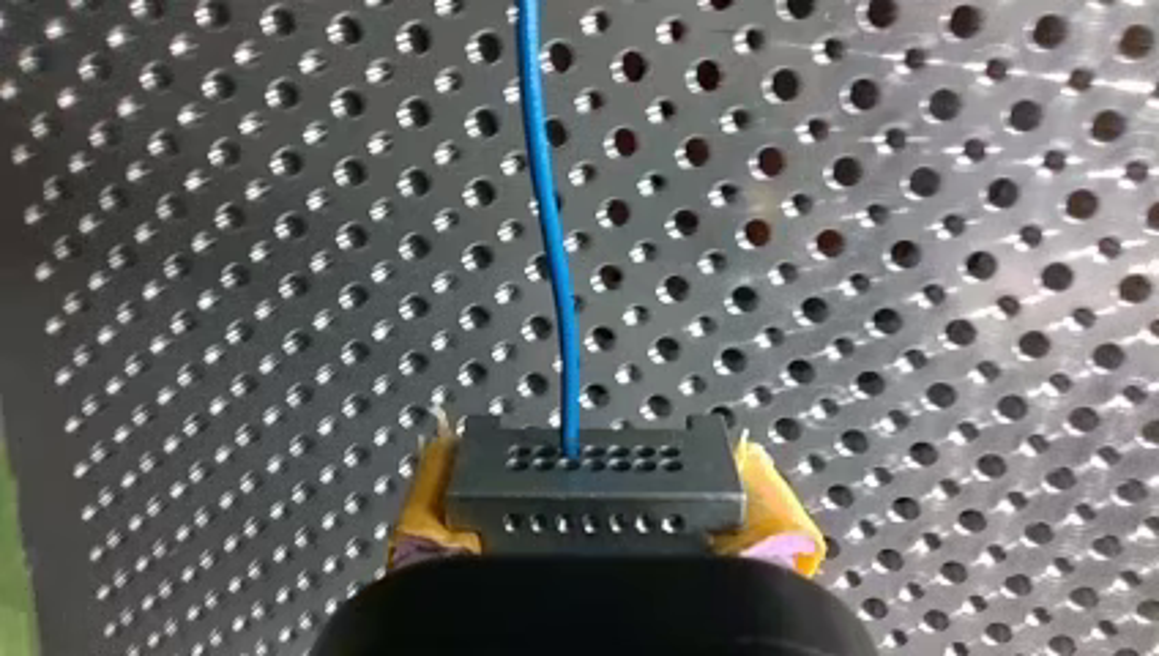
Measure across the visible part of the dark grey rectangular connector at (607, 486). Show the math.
Real size ≈ 4.0 cm
Endpoints: (449, 486), (742, 486)
Apparent size = 742 − 449 = 293 px
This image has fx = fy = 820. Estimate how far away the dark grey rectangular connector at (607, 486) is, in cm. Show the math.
Depth = focal length × real size / apparent size = 820 × 4.0 / 293 = 11.2 cm
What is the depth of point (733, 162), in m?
0.226
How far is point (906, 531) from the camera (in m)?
0.262
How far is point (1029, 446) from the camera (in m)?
0.245
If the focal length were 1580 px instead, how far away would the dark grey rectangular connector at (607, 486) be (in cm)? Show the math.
Depth = focal length × real size / apparent size = 1580 × 4.0 / 293 = 21.6 cm
